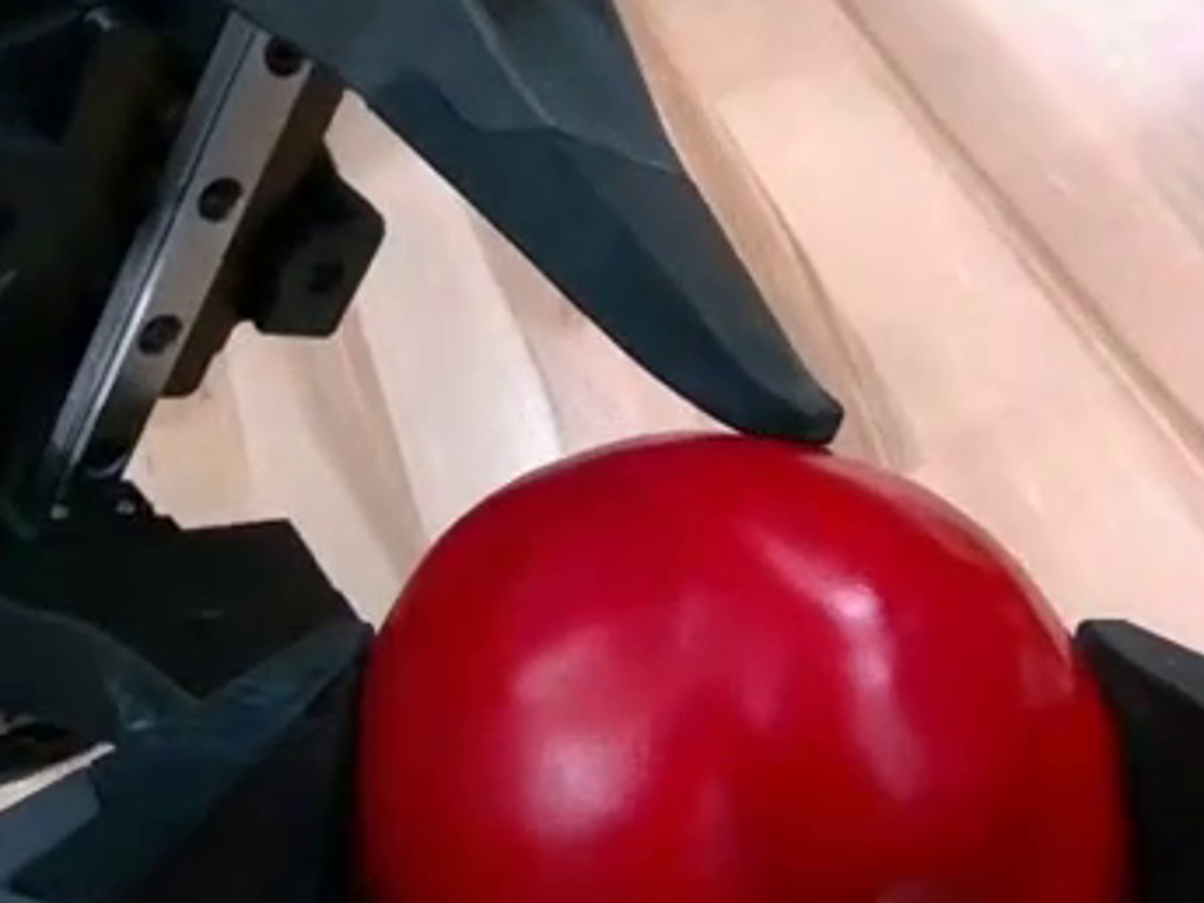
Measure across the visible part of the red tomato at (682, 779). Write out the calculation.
Physical size ≈ 6.0 cm
Edges: (357, 797), (1119, 755)
Apparent size = √((1119 − 357)² + (797 − 755)²) = 763 px
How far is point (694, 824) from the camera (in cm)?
7.5
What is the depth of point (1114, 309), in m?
0.293
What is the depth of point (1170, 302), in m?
0.290
